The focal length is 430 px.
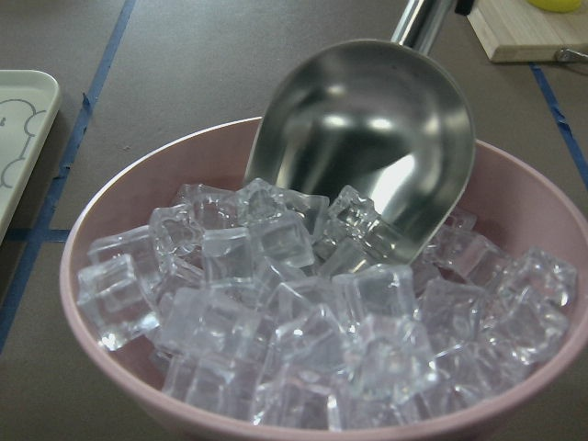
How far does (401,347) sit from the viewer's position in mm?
142

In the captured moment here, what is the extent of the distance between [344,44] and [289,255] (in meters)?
0.101

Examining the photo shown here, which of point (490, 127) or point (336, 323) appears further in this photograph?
point (490, 127)

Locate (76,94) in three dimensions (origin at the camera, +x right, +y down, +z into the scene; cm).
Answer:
(-18.4, -10.9, 36.1)

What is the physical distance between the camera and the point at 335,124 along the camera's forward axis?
207 millimetres

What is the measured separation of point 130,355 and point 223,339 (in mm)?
41

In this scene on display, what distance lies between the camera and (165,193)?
0.752 feet

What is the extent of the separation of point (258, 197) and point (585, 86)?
1.206 feet

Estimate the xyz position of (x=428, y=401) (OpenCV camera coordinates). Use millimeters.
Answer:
(42, 57, 135)

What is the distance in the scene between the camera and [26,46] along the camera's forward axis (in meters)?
0.394

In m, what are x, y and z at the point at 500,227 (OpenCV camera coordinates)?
(0.108, 0.002, 0.223)

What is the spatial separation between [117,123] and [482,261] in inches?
11.40

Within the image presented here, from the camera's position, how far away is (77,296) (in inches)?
6.59

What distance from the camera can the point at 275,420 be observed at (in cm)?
13.5

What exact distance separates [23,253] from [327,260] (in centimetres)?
21.1

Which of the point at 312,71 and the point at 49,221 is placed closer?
the point at 312,71

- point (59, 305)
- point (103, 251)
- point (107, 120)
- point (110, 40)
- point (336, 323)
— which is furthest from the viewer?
point (110, 40)

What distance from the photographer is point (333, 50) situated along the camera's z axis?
19.8 centimetres

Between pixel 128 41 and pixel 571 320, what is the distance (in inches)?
16.28

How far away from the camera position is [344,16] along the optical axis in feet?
1.442

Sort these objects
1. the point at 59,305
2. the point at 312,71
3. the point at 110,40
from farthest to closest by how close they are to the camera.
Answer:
the point at 110,40
the point at 59,305
the point at 312,71

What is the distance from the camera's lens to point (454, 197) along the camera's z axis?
18.5 cm

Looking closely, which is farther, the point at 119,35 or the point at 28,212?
the point at 119,35
